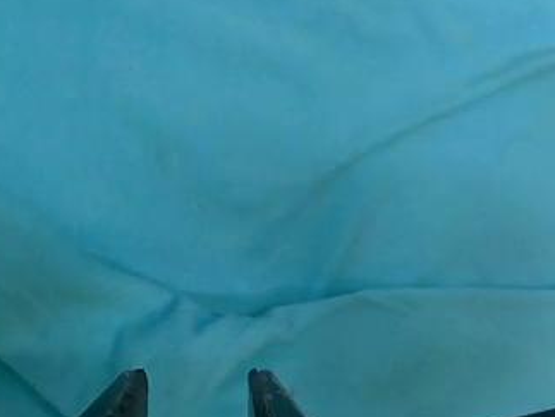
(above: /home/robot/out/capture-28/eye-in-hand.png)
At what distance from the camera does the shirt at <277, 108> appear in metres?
0.247
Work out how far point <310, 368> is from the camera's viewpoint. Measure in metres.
0.254
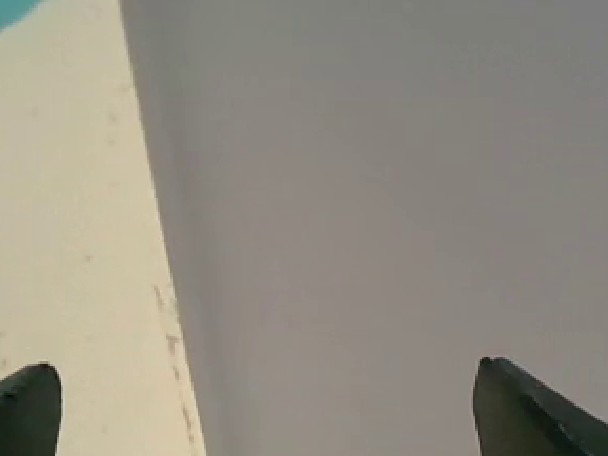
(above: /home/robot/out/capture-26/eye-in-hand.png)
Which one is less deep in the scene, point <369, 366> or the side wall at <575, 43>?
side wall at <575, 43>
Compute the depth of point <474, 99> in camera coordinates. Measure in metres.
0.416
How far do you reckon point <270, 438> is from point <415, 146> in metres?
0.282
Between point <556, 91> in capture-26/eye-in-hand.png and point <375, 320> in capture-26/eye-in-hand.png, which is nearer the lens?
point <556, 91> in capture-26/eye-in-hand.png
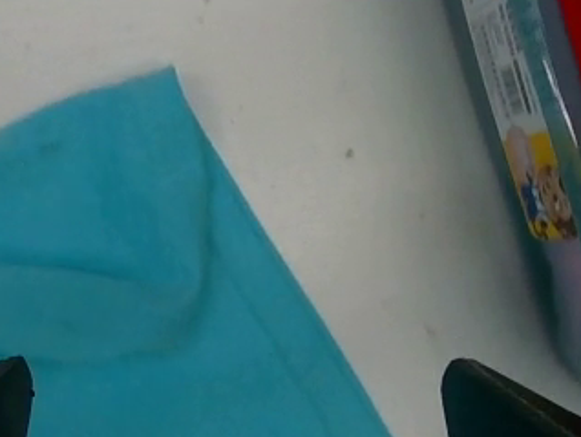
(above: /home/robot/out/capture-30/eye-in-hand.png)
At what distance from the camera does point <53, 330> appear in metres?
0.255
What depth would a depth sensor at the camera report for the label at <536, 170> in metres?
0.275
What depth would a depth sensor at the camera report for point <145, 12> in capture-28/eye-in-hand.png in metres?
0.215
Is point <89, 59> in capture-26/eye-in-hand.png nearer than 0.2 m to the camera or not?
Nope
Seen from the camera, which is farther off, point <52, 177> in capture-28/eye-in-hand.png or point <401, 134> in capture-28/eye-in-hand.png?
point <401, 134> in capture-28/eye-in-hand.png
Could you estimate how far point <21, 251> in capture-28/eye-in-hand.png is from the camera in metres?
0.190
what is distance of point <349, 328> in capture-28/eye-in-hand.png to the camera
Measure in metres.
0.267
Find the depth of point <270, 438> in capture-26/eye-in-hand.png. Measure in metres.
0.618
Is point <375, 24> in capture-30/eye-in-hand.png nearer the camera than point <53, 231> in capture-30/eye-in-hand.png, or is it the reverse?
point <53, 231> in capture-30/eye-in-hand.png
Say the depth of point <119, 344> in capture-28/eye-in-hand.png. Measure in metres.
0.207
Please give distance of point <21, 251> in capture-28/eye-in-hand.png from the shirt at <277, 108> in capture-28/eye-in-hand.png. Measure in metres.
0.105
